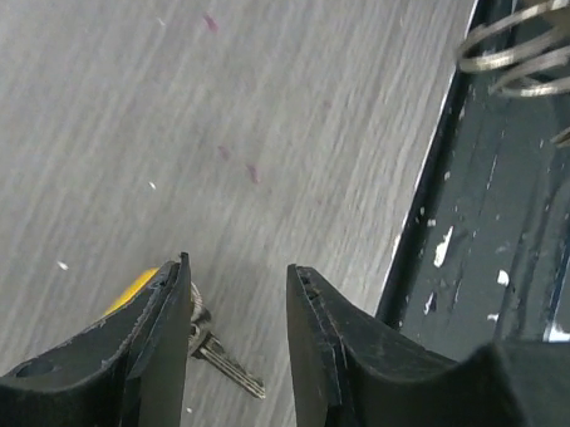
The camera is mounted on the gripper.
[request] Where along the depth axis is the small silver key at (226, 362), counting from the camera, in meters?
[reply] ~0.194 meters
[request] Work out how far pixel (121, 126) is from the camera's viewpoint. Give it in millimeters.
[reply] ~208 millimeters
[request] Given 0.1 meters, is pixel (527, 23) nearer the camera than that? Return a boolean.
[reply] false
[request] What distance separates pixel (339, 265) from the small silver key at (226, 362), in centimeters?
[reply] ~6.1 centimeters
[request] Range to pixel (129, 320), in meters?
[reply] ~0.095 meters
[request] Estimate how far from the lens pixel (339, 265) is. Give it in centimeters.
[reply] ~20.8 centimeters
